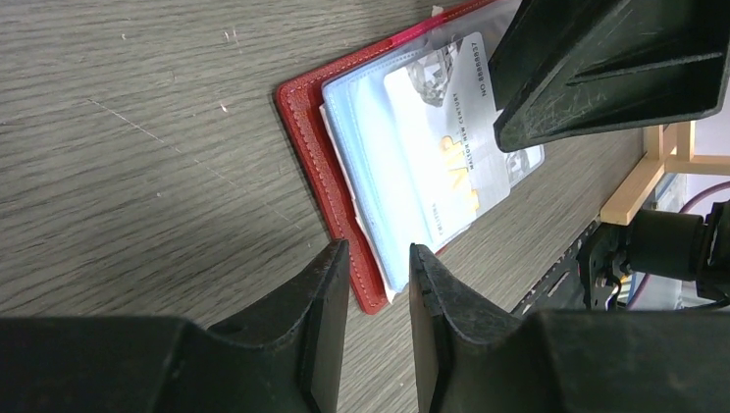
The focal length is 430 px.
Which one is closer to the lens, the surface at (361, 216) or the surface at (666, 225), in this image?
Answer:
It's the surface at (361, 216).
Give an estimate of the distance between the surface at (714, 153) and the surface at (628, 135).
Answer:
0.304 m
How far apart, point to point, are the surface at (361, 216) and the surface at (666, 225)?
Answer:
They're about 0.347 m apart.
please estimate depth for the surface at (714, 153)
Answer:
About 0.587 m from the camera.
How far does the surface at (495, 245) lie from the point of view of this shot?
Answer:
About 0.259 m.
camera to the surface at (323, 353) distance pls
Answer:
I'd estimate 0.087 m.
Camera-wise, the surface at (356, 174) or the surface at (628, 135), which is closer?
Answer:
Pretty sure it's the surface at (356, 174).
